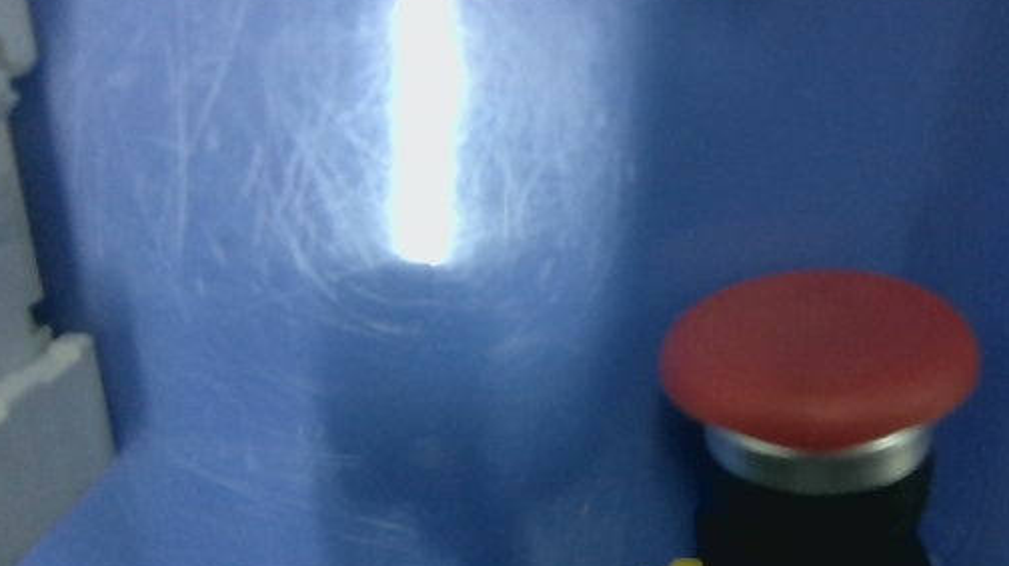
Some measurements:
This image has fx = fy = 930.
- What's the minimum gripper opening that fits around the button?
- about 4.0 cm
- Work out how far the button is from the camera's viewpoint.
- about 11.3 cm
